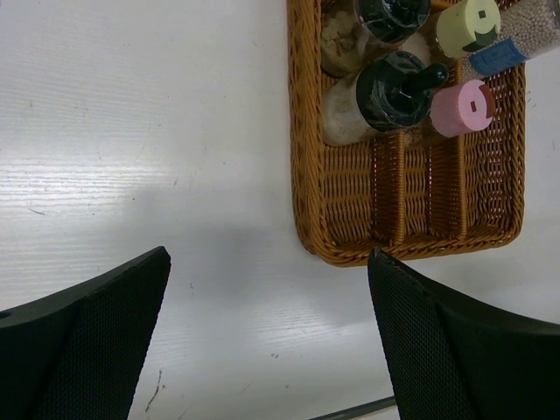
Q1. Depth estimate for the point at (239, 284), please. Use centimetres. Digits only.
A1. 35.4

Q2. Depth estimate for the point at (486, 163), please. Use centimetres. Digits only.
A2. 45.2

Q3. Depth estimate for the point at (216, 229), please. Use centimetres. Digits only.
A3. 34.2

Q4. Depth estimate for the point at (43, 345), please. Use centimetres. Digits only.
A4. 7.1

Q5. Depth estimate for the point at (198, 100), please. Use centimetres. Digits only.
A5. 33.0

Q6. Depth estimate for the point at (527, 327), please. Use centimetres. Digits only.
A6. 6.4

